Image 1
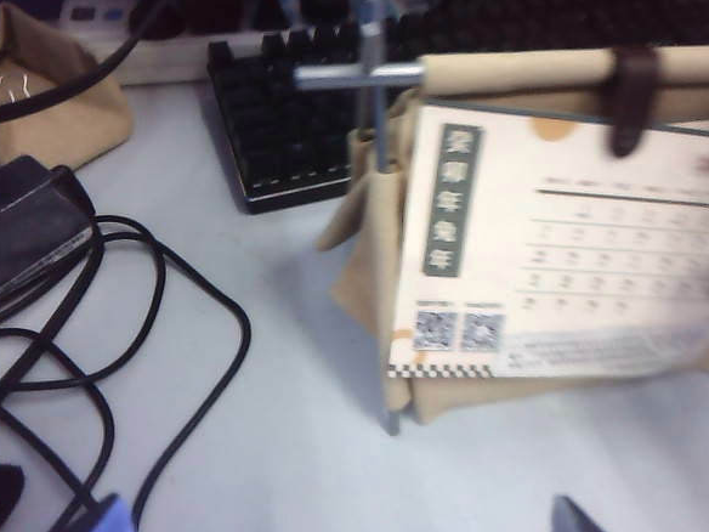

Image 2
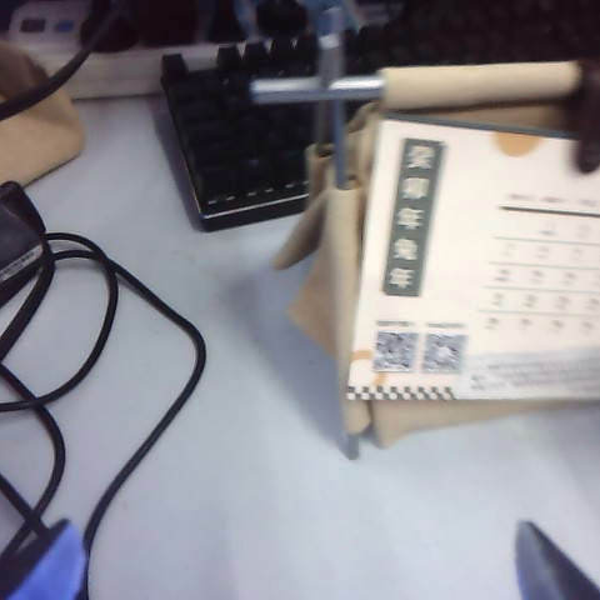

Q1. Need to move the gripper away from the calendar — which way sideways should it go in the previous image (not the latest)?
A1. left

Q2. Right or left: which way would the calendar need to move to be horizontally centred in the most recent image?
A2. left

